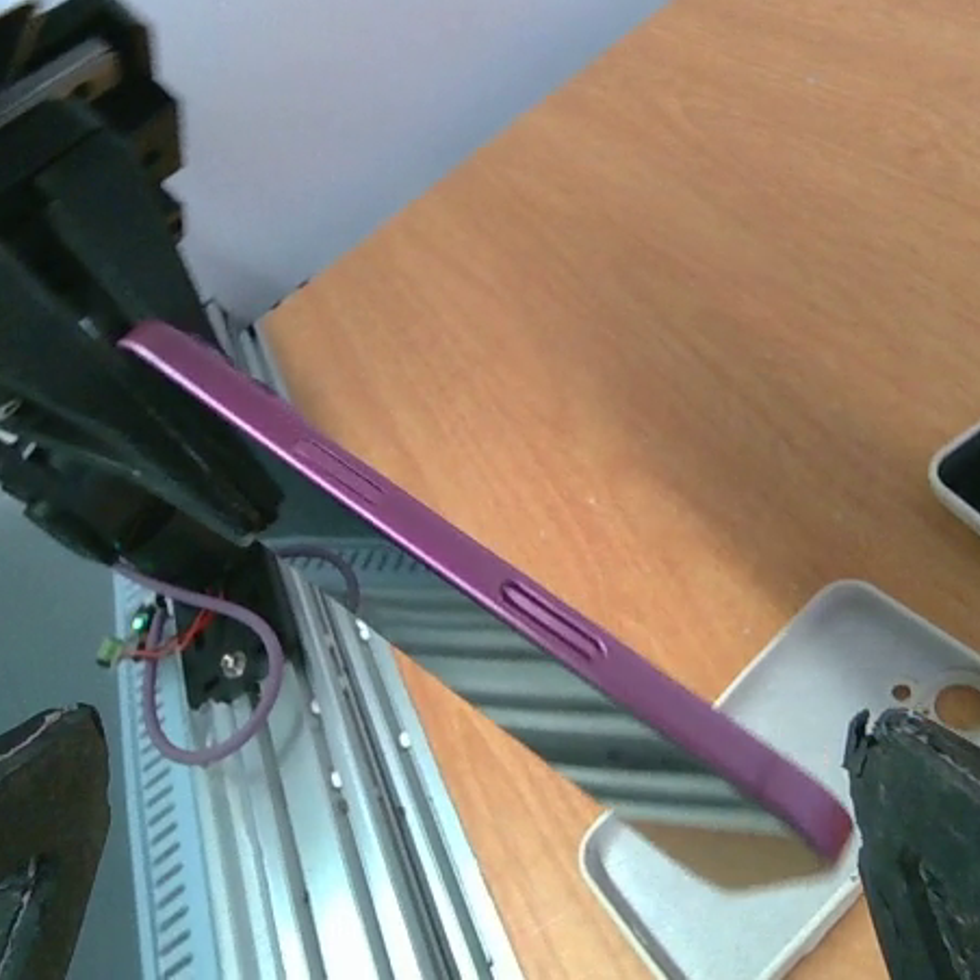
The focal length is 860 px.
(1) Does the white plastic phone case @ <855, 653> have to move farther from or closer to the camera to get to the purple-edged phone @ <725, 805>?
Solution: Closer.
(2) Gripper stays still; the purple-edged phone @ <725, 805> moves. Left or right in the image to align?
Solution: Left.
(3) Which way — right or left — should the gripper move to back off from the white plastic phone case @ <855, 653>?
Solution: Left.
